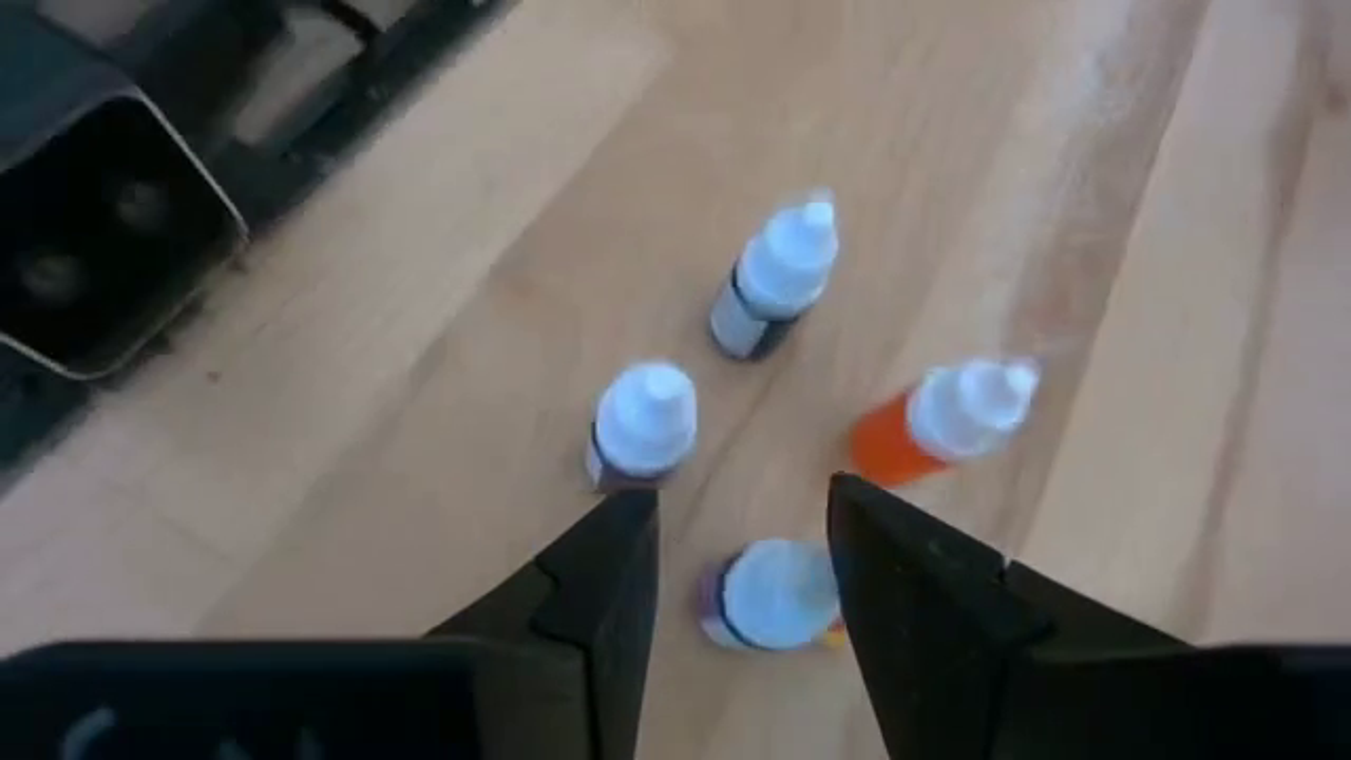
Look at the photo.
**What's the depth to the small white-capped bottle at pixel (782, 273)? Use millimeters.**
131 millimeters.

**For a two-finger grasp, how wide is the orange bottle at pixel (950, 421)? Use millimeters.**
18 millimeters.

**Find the true width of the small white-capped bottle at pixel (782, 273). Use millimeters.**
18 millimeters.

